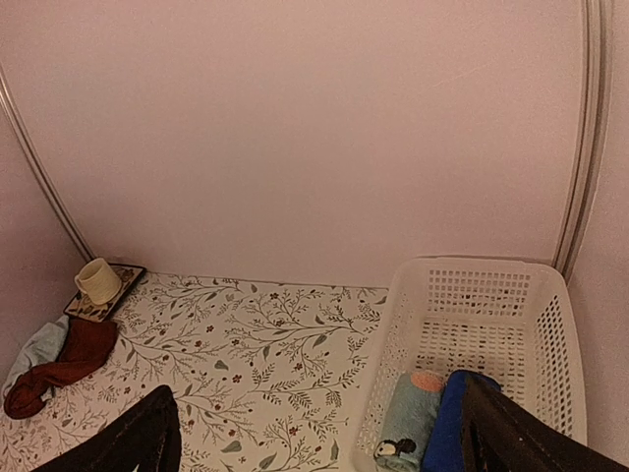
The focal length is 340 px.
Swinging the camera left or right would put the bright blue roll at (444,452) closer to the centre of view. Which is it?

right

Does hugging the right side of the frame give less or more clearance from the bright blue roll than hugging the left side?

less

